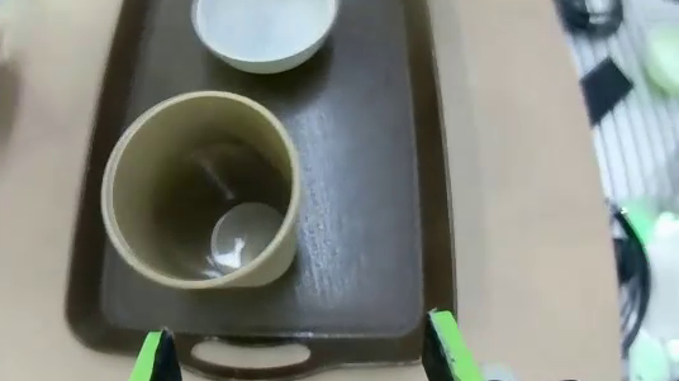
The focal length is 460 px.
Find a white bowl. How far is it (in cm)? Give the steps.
Location: (265, 9)
Endpoints: (191, 13), (336, 13)
Span in the image = 336 - 191 = 145 px
Real span ≈ 11.6 cm
Distance = focal length · real span / span in the image = 460 · 11.6 / 145 = 36.8 cm
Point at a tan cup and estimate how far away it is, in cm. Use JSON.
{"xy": [205, 161], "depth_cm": 27.6}
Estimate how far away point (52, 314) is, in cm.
34.2
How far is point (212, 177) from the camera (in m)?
0.303
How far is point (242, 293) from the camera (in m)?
0.332
